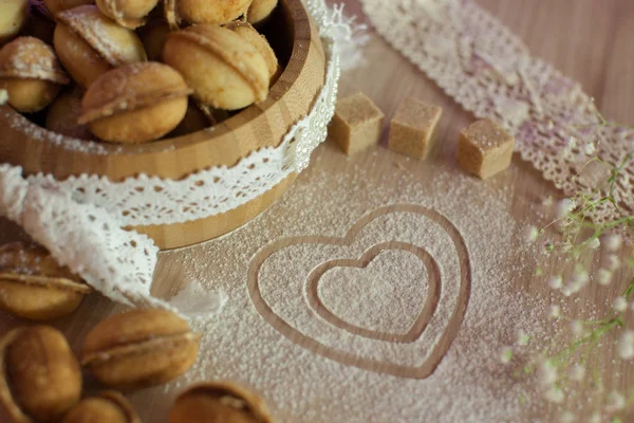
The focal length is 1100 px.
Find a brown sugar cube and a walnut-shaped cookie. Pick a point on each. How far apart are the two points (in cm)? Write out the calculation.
Brown sugar cube: pixel (356, 124), depth ≈ 41.9 cm
Walnut-shaped cookie: pixel (135, 103), depth ≈ 33.5 cm
Gap in the image plane ≈ 7.0 cm
Depth gap = 41.9 − 33.5 = 8.4 cm
Straight-line distance = √(gap in the image plane² + depth gap²) = √(7.0² + 8.4²) = 10.9 cm
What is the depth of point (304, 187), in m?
0.41
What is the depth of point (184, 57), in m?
0.35
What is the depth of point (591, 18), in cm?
51.4
